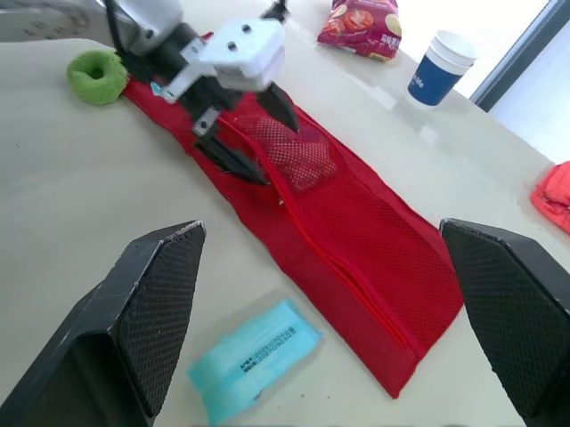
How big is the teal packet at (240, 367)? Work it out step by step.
Real size ≈ 9.4 cm
Opposite edges: (203, 400), (301, 315)
Apparent size = √((301 - 203)² + (400 - 315)²) = 130 px
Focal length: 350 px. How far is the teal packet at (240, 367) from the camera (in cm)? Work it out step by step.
Distance from the camera = focal length × real size / apparent size = 350 × 9.4 / 130 = 25.3 cm
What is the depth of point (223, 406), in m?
0.231
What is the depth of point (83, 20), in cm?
26.5
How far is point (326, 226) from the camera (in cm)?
34.3
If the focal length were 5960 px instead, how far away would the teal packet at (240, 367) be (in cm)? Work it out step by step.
Distance from the camera = focal length × real size / apparent size = 5960 × 9.4 / 130 = 431.0 cm
